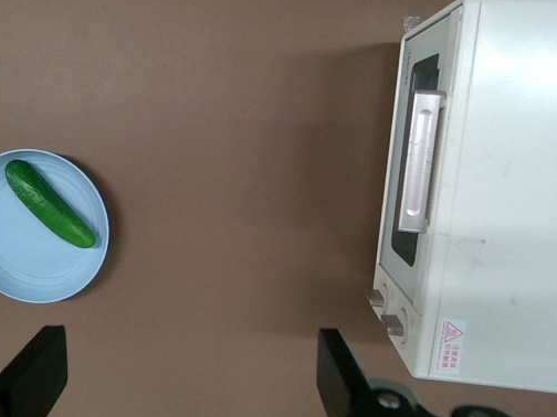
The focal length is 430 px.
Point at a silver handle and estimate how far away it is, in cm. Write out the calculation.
Position in the image: (429, 102)
Edges: (411, 231), (430, 91)
Size in the image = sqrt((430 - 411)**2 + (231 - 91)**2) = 141 px
True size ~ 13.2 cm
Depth = focal length * true size / size in the image = 430 * 13.2 / 141 = 40.3 cm
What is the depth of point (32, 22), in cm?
59.6
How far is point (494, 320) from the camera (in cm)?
39.5
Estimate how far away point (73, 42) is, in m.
0.596
